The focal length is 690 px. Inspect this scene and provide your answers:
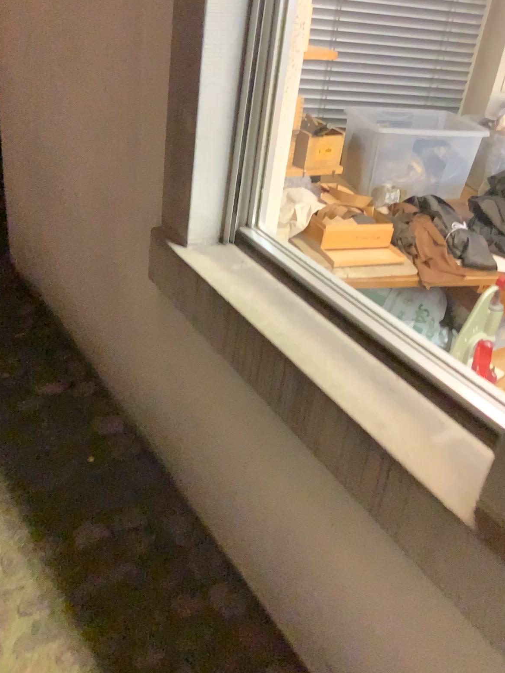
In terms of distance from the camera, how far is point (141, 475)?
6.39 feet

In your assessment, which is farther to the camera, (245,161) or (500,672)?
(245,161)

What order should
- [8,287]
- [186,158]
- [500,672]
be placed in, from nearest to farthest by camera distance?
[500,672] → [186,158] → [8,287]

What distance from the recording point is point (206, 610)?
5.00 ft

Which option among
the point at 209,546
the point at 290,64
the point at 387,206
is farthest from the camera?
the point at 387,206

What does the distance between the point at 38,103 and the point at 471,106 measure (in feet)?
6.68

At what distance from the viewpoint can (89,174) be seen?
2095 millimetres

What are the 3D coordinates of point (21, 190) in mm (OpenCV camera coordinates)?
(-949, -601, 2805)

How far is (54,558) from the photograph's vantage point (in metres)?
1.63

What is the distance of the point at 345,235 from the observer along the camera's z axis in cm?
224

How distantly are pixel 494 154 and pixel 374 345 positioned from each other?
2095 millimetres

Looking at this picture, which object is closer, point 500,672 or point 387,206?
point 500,672

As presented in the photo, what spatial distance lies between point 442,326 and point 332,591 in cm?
172

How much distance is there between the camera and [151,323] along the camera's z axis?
1.84m

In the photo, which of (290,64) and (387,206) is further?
(387,206)

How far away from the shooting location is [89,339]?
7.88 ft

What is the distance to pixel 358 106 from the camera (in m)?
3.26

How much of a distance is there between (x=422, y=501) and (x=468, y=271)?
152cm

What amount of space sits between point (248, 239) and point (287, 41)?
1.43ft

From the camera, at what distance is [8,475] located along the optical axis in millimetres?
1899

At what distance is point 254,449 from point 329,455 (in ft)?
1.05

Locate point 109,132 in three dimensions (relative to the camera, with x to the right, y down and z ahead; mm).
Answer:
(-399, -568, 1905)

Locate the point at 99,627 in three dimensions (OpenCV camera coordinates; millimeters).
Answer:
(-330, 628, 1462)
